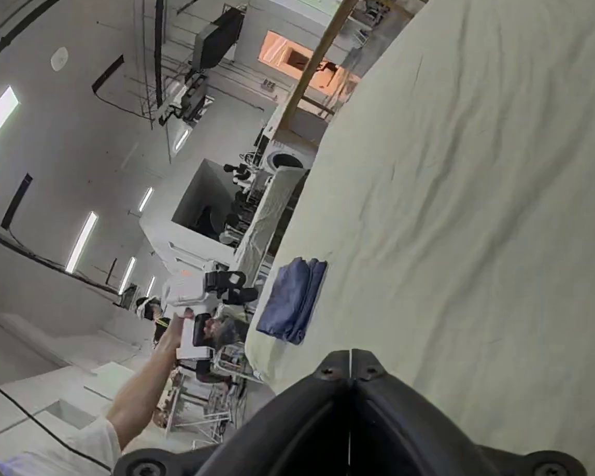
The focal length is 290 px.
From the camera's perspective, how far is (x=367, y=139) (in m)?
0.66

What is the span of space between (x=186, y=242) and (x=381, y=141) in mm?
6896

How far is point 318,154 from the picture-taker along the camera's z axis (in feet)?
4.53

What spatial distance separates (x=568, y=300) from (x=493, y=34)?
0.38 metres

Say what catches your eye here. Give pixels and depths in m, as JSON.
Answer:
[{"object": "shirt", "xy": [291, 299], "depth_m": 0.549}]

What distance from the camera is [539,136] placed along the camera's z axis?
0.17 m

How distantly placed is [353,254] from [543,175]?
31.5cm

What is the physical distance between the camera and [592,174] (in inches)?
4.54

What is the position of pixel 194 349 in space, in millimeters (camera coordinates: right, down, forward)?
(-245, 253, 632)

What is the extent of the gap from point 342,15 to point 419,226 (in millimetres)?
1825

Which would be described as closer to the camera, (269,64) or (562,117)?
(562,117)

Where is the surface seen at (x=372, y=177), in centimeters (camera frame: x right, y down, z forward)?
(13.4, -11.1, 51.1)

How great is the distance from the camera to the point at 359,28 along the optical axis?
18.362 feet

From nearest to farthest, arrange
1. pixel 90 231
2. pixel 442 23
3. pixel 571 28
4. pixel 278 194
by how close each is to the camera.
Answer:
pixel 571 28 → pixel 442 23 → pixel 278 194 → pixel 90 231

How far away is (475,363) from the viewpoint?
0.533ft

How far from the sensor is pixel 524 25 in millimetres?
213

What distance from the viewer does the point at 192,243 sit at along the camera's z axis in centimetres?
684.1

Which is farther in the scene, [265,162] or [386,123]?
[265,162]
